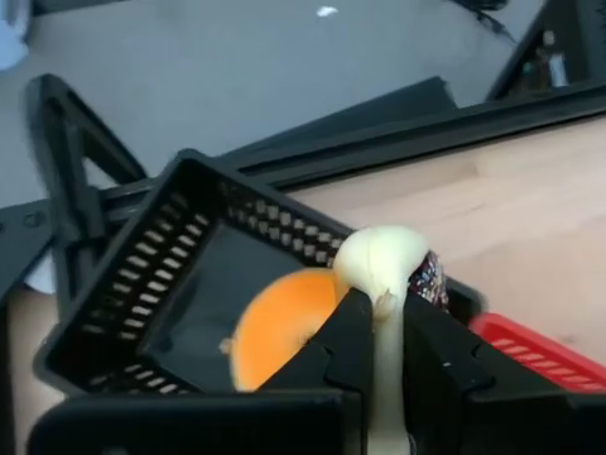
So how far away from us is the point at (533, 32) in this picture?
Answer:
Roughly 77.1 centimetres.
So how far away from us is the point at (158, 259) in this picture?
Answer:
Roughly 20.9 centimetres.
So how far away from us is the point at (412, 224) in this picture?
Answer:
Roughly 23.4 centimetres.
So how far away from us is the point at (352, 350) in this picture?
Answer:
Roughly 7.0 centimetres.
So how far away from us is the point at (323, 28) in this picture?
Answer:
Roughly 133.7 centimetres.
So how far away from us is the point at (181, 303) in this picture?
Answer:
Roughly 22.6 centimetres.
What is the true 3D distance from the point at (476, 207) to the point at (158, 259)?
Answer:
Roughly 17.8 centimetres.
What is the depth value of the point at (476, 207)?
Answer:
Roughly 23.4 centimetres.
